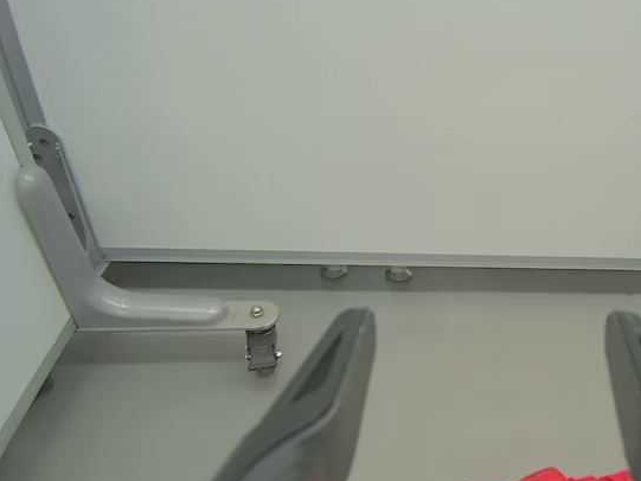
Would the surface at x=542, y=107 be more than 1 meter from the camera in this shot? no
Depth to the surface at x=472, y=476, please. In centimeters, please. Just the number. 60.6
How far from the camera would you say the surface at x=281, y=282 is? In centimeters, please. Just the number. 94.1
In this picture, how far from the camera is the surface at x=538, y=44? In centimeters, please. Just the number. 66.3
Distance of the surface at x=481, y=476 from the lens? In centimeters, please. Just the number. 60.4
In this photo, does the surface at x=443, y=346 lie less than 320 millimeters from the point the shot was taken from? no
